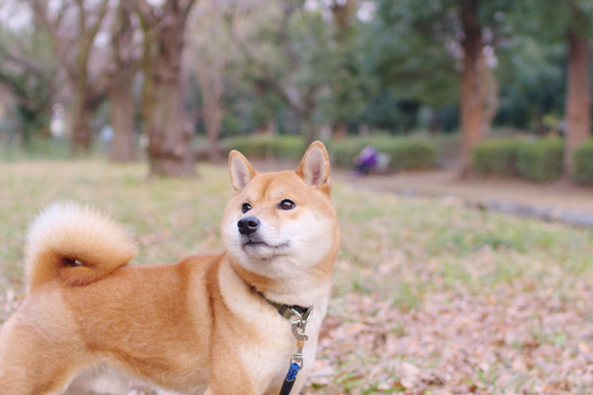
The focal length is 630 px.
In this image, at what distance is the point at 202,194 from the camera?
32.2ft

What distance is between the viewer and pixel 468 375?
12.7ft

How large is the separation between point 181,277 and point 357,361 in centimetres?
184

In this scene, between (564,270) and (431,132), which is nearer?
(564,270)

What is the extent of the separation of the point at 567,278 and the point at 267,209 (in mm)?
4460

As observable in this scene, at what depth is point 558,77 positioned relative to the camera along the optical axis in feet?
90.5

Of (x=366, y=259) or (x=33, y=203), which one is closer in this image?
(x=366, y=259)

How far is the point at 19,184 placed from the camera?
33.8ft

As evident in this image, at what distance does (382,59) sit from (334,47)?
485cm

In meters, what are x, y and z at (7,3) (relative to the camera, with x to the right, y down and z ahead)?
(-11.18, -7.50, 24.13)

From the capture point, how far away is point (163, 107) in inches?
477

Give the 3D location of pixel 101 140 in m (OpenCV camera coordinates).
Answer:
(-11.74, -3.45, 37.49)

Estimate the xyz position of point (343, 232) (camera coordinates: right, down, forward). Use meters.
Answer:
(0.56, 0.42, 7.48)

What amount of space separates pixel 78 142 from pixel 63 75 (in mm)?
9559

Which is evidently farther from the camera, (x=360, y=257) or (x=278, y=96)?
(x=278, y=96)

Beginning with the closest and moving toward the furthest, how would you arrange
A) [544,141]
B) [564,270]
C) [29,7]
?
[564,270], [544,141], [29,7]

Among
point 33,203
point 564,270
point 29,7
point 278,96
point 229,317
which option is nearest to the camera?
point 229,317

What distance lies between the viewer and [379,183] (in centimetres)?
2033

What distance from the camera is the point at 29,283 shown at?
2.56m

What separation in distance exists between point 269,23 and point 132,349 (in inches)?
1085

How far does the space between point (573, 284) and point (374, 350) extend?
2413 mm

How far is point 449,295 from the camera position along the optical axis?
17.5 ft

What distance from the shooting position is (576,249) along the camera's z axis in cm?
719
